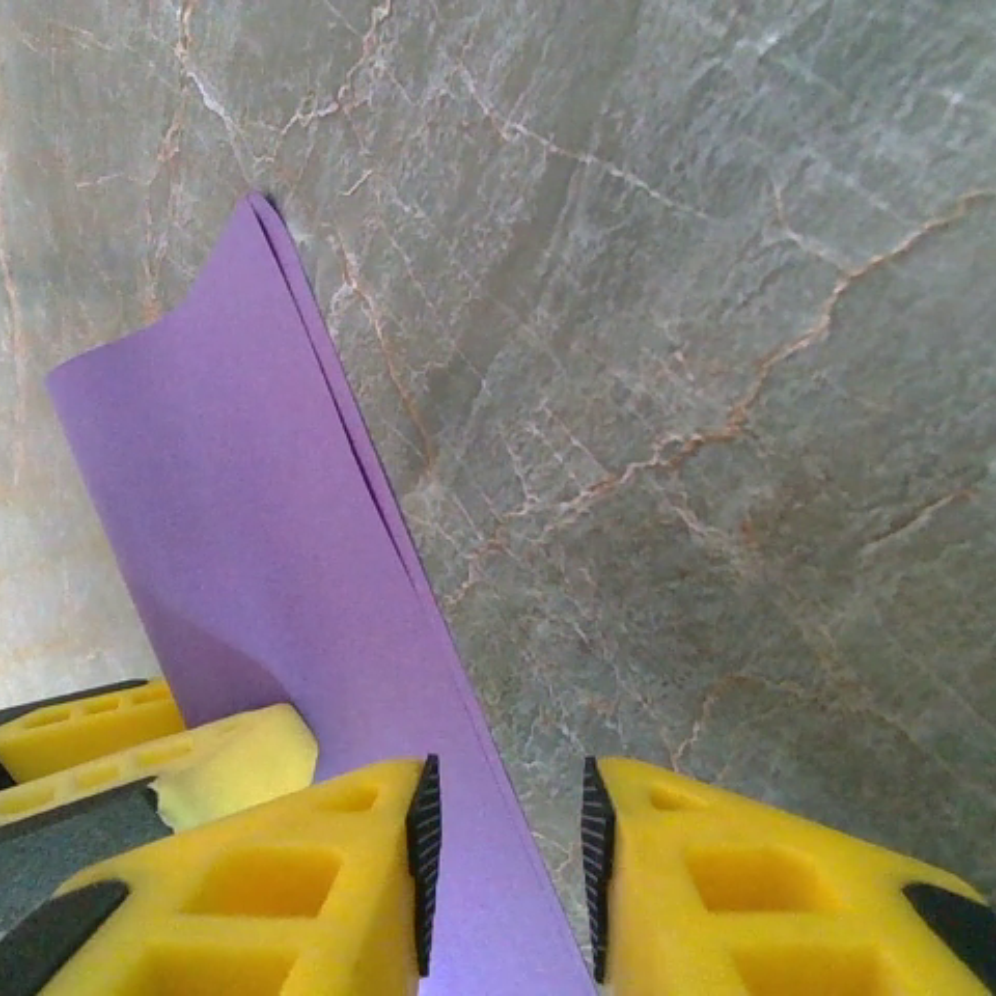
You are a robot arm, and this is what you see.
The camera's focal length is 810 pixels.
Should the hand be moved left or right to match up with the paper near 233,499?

left

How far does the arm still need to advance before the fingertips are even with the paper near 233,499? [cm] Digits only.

8.6

